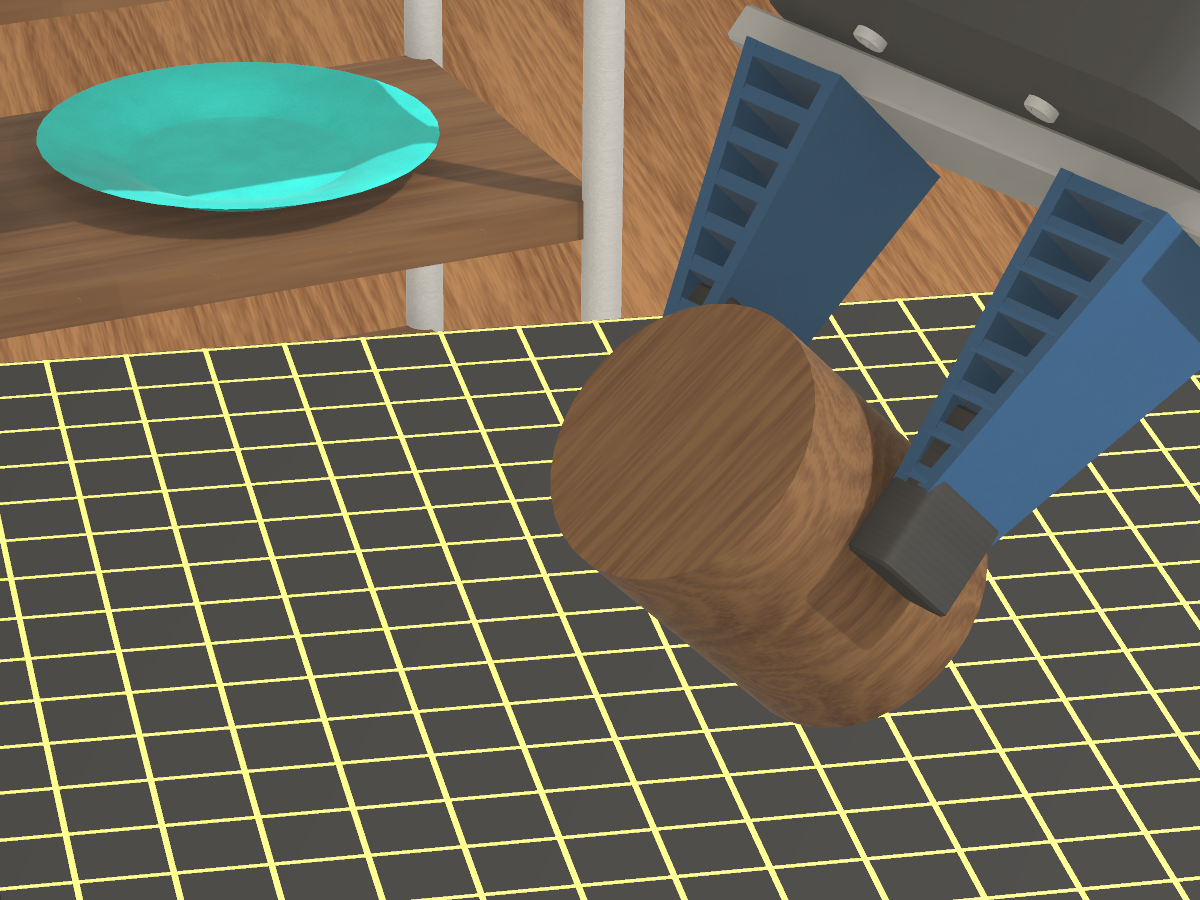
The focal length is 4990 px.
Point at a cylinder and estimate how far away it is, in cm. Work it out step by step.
Location: (749, 514)
Opposite edges: (597, 369), (947, 664)
Size in the image = √((947 - 597)² + (664 - 369)²) = 458 px
Physical size ≈ 6.5 cm
Distance from the camera = focal length · physical size / size in the image = 4990 · 6.5 / 458 = 70.8 cm
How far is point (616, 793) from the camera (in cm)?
86.9
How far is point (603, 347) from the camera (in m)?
1.04
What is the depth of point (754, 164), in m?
0.72
